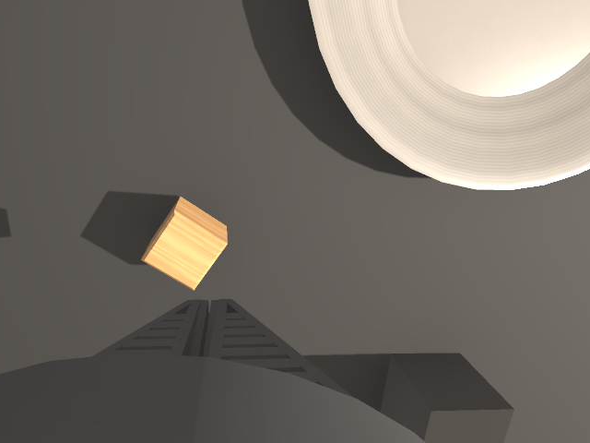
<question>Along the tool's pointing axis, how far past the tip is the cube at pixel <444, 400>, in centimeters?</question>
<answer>The cube at pixel <444, 400> is 5.1 centimeters ahead.</answer>
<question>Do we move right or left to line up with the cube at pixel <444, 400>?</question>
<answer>Should be right.</answer>
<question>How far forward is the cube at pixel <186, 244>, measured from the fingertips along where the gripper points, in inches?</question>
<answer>Approximately 2.0 inches.</answer>
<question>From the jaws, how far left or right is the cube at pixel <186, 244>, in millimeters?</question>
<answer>15 millimeters to the left, more or less.</answer>
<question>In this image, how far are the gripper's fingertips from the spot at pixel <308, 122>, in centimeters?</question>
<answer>Something like 11.0 centimeters.</answer>
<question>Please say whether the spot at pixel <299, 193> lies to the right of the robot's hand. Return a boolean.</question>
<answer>True</answer>
